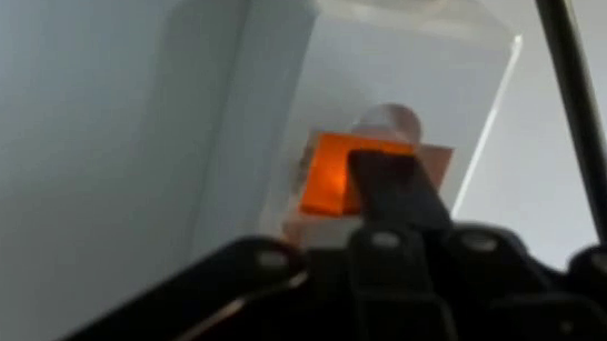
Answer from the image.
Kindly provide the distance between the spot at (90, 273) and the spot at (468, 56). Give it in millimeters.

The distance is about 116 mm.

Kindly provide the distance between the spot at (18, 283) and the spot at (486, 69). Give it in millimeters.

The distance is about 132 mm.

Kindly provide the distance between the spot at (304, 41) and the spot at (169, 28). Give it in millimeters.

The distance is about 48 mm.

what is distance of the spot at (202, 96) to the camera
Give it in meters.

I'd estimate 0.200 m.

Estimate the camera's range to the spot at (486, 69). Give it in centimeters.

About 16.6 cm from the camera.

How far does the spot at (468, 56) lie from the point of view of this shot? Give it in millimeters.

It's about 164 mm away.

